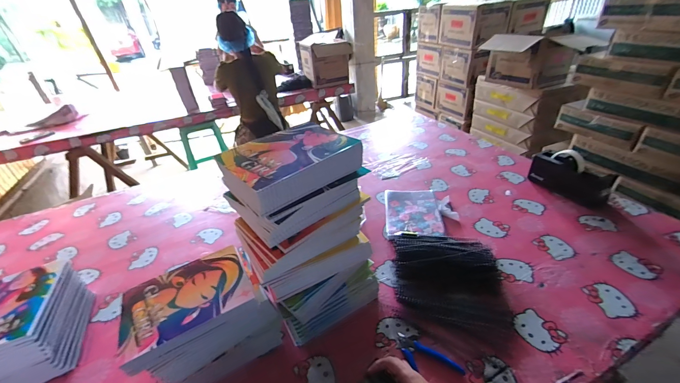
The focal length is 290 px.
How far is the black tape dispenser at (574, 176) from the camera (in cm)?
87.0
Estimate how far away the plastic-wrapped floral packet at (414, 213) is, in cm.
85.5
